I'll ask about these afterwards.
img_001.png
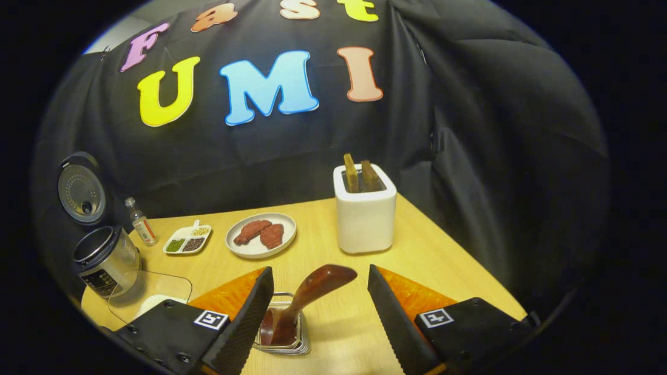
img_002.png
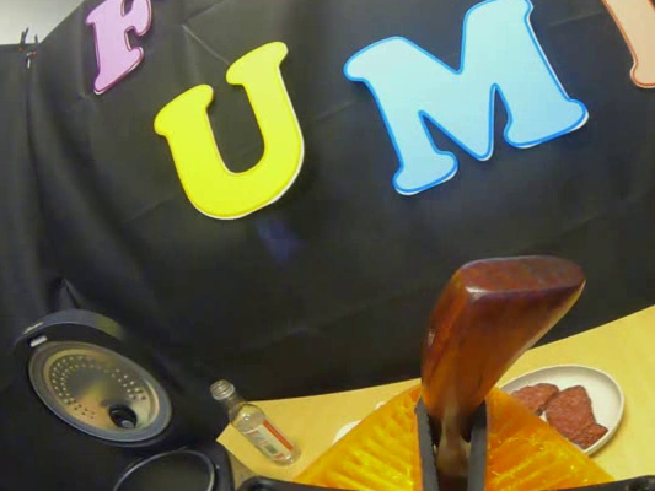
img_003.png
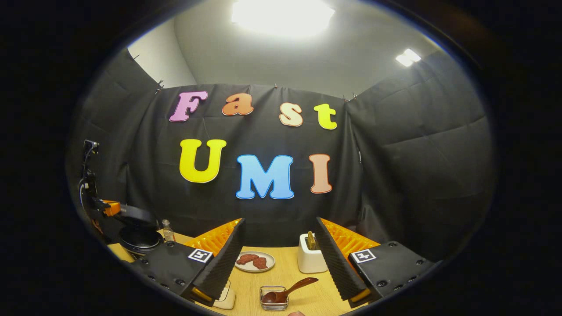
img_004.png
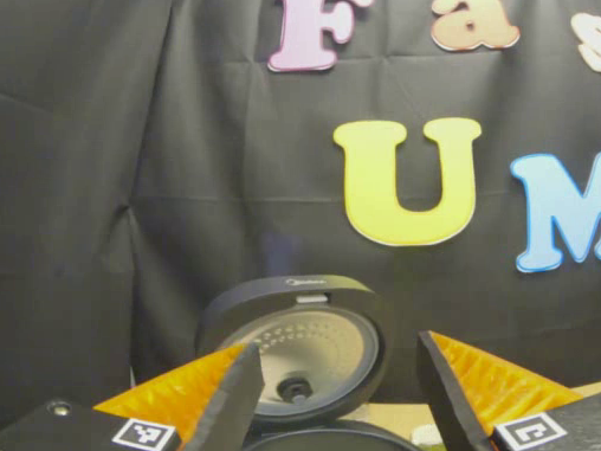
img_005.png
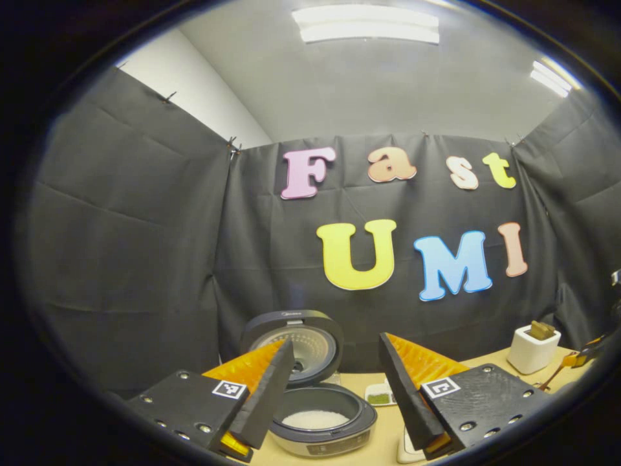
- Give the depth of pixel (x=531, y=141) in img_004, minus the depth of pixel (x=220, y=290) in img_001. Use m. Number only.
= 0.711
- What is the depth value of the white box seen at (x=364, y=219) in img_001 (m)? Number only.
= 0.349
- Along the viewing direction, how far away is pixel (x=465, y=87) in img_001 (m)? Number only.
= 0.592
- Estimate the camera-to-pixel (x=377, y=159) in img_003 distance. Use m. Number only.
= 0.821
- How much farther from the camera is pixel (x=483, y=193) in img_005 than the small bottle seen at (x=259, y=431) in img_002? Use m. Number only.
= 0.300
